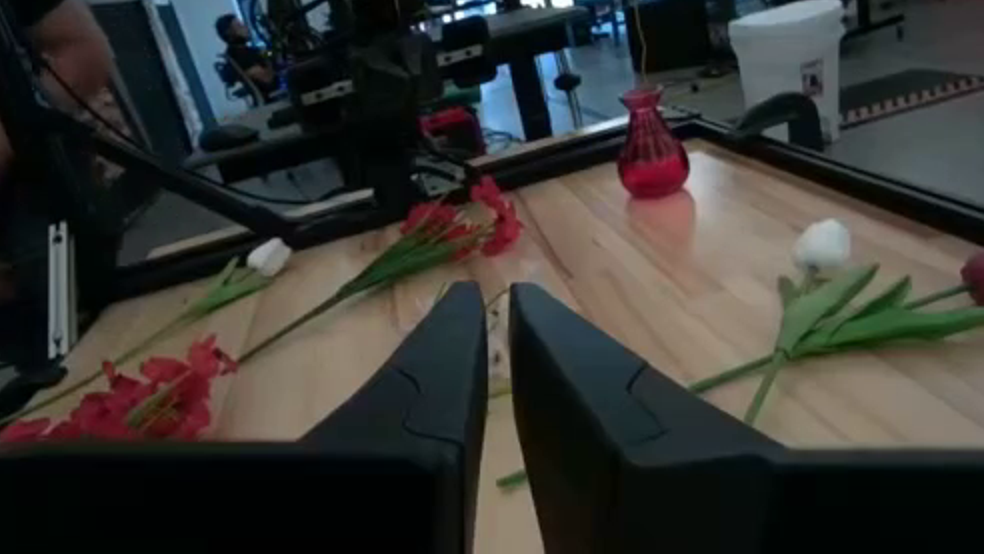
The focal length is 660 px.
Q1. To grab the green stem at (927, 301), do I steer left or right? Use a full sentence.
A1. To bring the tool in line with the green stem at (927, 301), nudge it right.

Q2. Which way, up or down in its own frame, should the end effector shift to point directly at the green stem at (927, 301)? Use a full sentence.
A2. For pointing at the green stem at (927, 301), the required vertical shift in the tool frame is down.

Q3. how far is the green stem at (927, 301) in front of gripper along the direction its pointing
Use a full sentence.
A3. Only counting the approach direction, the green stem at (927, 301) is forward of the fingertip plane by 9.5 inches.

